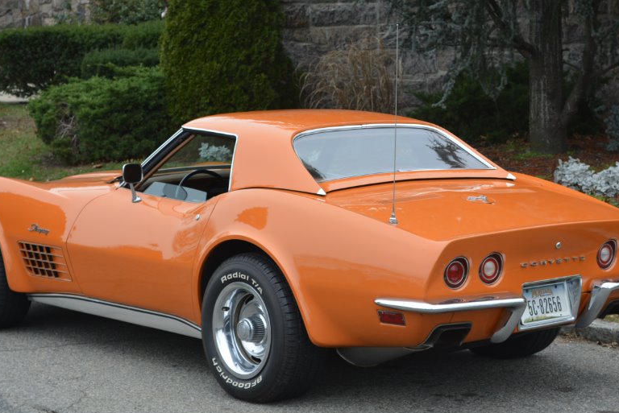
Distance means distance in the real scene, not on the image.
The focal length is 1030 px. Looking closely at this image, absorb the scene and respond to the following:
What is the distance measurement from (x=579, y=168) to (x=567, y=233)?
528 cm

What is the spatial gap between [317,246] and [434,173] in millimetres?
1142

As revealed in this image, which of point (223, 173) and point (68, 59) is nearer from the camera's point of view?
point (223, 173)

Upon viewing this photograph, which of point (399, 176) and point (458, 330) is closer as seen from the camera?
point (458, 330)

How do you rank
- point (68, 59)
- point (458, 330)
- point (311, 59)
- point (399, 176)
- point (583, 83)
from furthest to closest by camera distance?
point (68, 59), point (311, 59), point (583, 83), point (399, 176), point (458, 330)

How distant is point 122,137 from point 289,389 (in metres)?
9.10

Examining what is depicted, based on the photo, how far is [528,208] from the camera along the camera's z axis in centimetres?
484

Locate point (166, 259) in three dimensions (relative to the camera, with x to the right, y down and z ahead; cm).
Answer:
(-73, 27, 524)

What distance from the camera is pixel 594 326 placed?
609 cm

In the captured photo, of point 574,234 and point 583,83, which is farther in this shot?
point 583,83

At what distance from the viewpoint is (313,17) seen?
48.4ft

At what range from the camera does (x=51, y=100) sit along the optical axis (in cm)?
1357

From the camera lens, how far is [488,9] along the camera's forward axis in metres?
10.9

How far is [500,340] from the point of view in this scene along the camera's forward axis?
14.8 feet

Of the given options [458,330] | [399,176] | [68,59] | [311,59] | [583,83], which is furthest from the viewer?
[68,59]

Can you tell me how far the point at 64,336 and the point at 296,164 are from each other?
2.16 meters

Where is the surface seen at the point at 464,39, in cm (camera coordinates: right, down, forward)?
(162, -174, 1070)

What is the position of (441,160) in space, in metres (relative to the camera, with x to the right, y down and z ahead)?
(0.72, -0.25, 5.59)

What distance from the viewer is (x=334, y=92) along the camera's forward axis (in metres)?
13.4

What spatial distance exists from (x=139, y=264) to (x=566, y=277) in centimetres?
218

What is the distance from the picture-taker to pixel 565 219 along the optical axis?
15.4 ft

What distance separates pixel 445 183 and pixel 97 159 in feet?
29.0

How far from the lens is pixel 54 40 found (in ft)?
61.9
